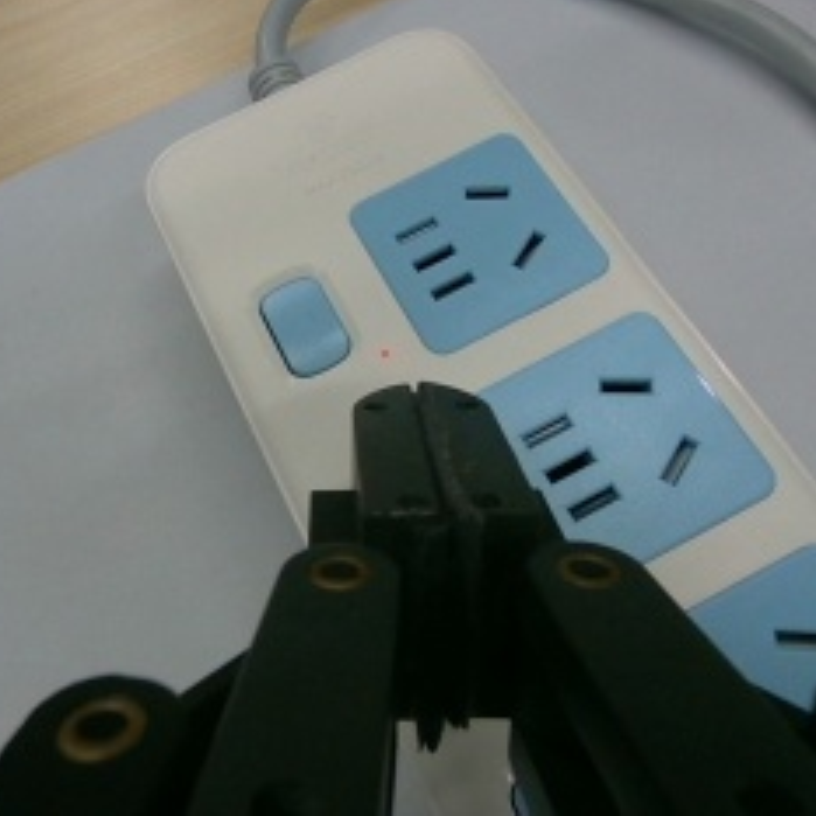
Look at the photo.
Compared with the blue rocker switch, the white power strip sits to the right in the photo.
Seen from the camera, the offset of the white power strip at [488, 327] from the small red light at [386, 351] is 0.016 m right, 0.004 m up and 0.001 m back.
